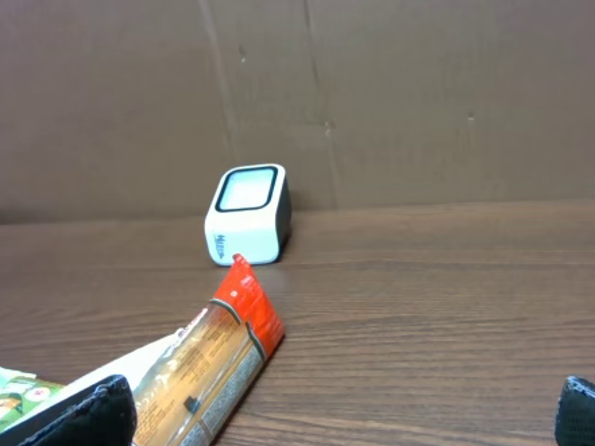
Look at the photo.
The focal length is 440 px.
Query: How far from the tips of my gripper is the long packet near 199,379, in m? A rough figure will do.
Result: The distance from the fingertips to the long packet near 199,379 is 0.24 meters.
Query: Left of the end effector or right of it, where's the green packet near 27,391?
Result: The green packet near 27,391 is positioned to the gripper's left.
Query: Looking down the gripper's axis, how far ahead of the tips is the green packet near 27,391, in m? A rough figure will do.
Result: The gripper's remaining advance to be level with the green packet near 27,391 is 0.18 meters.
